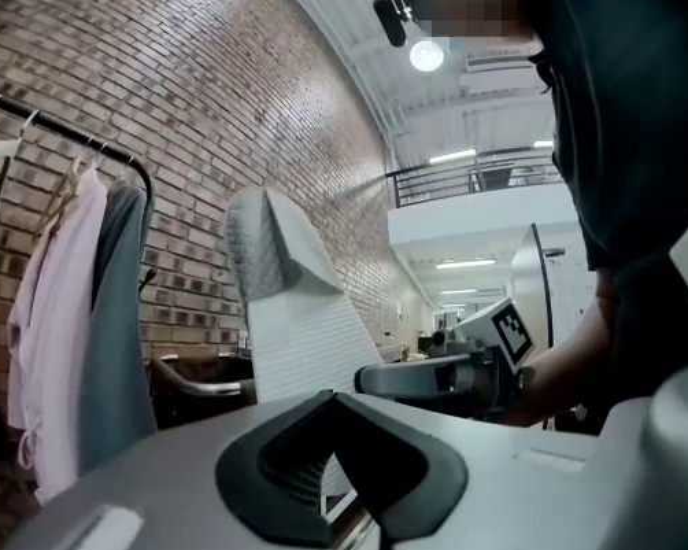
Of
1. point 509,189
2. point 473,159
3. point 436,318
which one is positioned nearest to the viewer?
point 509,189

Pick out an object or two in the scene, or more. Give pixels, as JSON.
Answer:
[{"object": "ribbed sole", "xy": [307, 336]}]

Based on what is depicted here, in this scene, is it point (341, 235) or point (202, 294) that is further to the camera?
point (341, 235)

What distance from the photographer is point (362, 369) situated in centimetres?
16.3

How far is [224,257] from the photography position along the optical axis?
779mm

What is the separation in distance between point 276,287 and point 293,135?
1.575m

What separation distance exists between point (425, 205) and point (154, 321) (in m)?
3.502

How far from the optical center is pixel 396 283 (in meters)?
3.512

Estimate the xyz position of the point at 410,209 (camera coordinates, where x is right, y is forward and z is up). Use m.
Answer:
(1.078, 3.259, 1.077)

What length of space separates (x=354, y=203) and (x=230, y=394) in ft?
6.933

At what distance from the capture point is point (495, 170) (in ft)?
9.488

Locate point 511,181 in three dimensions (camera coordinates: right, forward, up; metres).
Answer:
(2.790, 2.830, 1.600)

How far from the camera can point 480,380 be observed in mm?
152

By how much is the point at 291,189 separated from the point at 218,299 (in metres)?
0.825

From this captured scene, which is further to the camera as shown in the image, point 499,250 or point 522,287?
point 499,250

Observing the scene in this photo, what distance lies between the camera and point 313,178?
1.480 metres

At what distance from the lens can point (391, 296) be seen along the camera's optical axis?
3.098 meters

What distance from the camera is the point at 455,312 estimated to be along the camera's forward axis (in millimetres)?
5225
